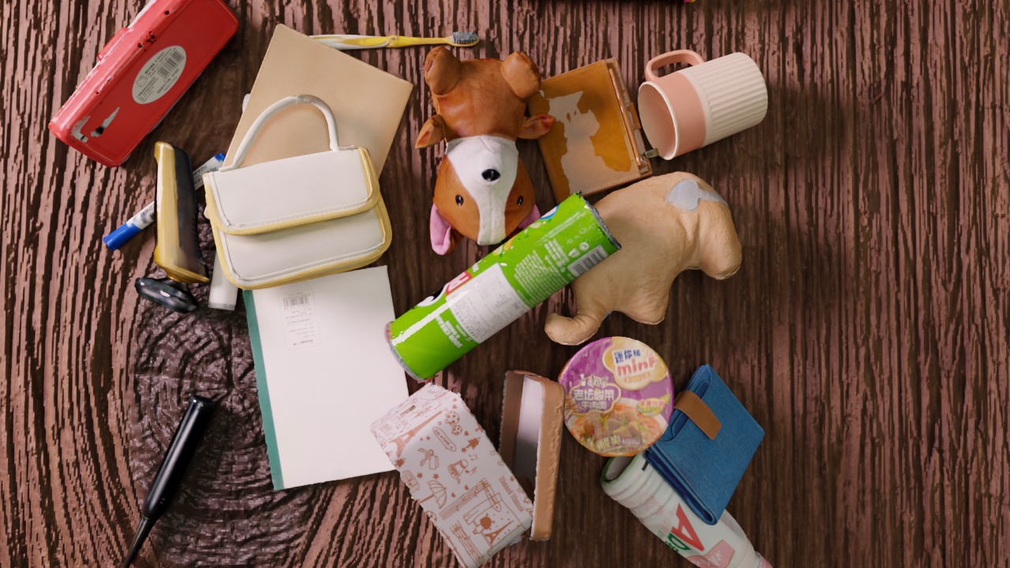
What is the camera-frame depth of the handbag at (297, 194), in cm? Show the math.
Edge pixels: (275, 102), (324, 275)
Actual size across the view: about 17.5 cm
Size in pixels = sqrt((324 - 275)^2 + (275 - 102)^2) = 180 px
Focal length: about 720 px
Distance from the camera = focal length * actual size / size in pixels = 720 * 17.5 / 180 = 70.0 cm
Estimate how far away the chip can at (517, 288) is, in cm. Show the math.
Edge pixels: (398, 360), (601, 218)
Actual size across the view: about 23.9 cm
Size in pixels = sqrt((601 - 398)^2 + (360 - 218)^2) = 248 px
Distance from the camera = focal length * actual size / size in pixels = 720 * 23.9 / 248 = 69.4 cm
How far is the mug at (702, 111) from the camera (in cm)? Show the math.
Edge pixels: (637, 102), (768, 102)
Actual size across the view: about 13.7 cm
Size in pixels = 768 - 637 = 131 px
Distance from the camera = focal length * actual size / size in pixels = 720 * 13.7 / 131 = 75.3 cm
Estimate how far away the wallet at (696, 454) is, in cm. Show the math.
Edge pixels: (704, 365), (714, 524)
Actual size across the view: about 16.2 cm
Size in pixels = sqrt((714 - 704)^2 + (524 - 365)^2) = 159 px
Distance from the camera = focal length * actual size / size in pixels = 720 * 16.2 / 159 = 73.4 cm
